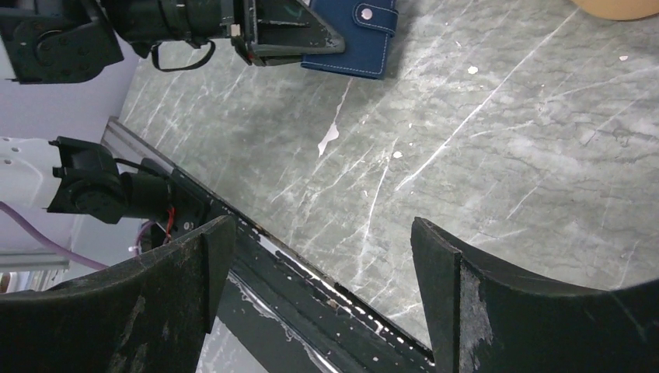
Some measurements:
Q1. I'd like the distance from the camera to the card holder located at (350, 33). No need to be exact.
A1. About 31 cm.

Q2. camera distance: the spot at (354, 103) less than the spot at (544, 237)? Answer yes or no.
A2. No.

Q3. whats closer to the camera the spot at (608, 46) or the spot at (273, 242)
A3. The spot at (608, 46).

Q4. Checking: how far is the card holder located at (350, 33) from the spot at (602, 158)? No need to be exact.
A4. About 22 cm.

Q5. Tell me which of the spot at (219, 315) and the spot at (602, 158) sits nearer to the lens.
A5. The spot at (602, 158).

